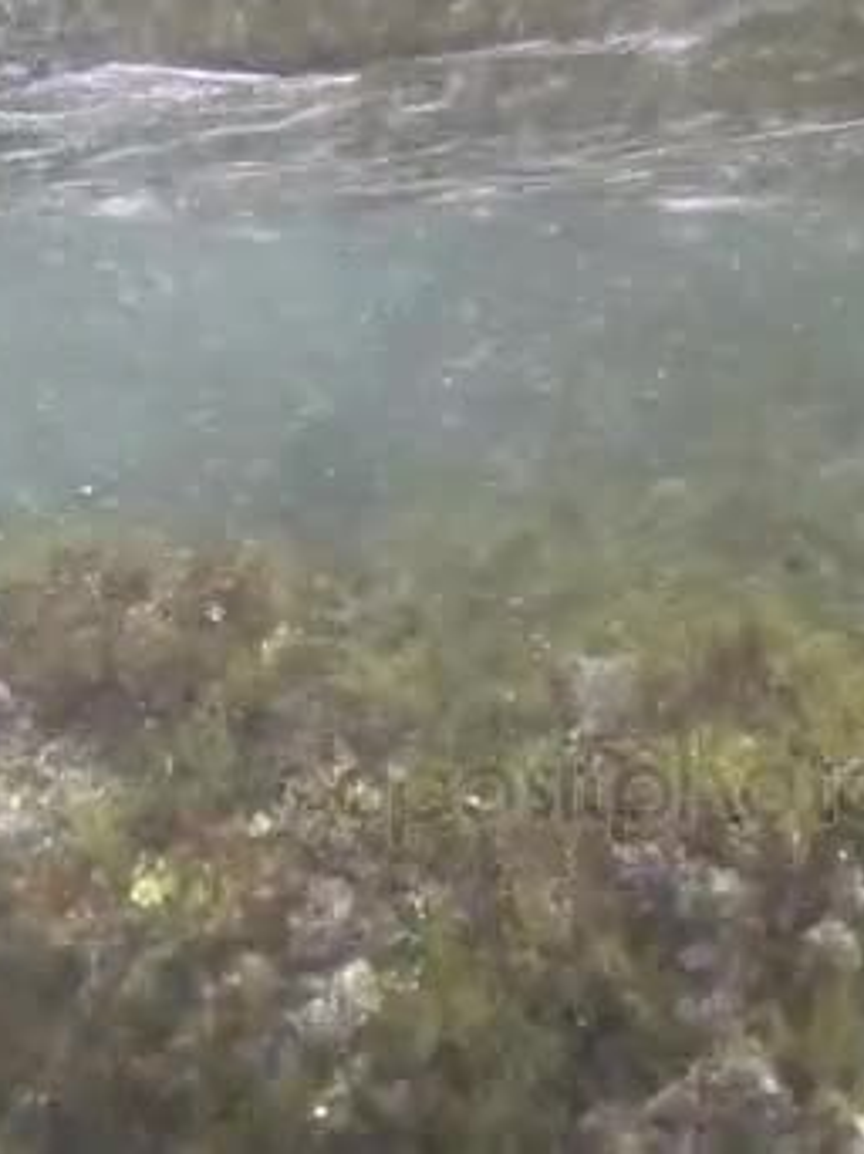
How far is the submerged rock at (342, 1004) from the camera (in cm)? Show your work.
Opposite edges: (293, 1010), (379, 1010)
Actual span ~ 25.9 cm
Span in pixels = 379 - 293 = 86 px
Focal length ~ 1680 px
Depth = focal length * actual span / span in pixels = 1680 * 25.9 / 86 = 506.0 cm
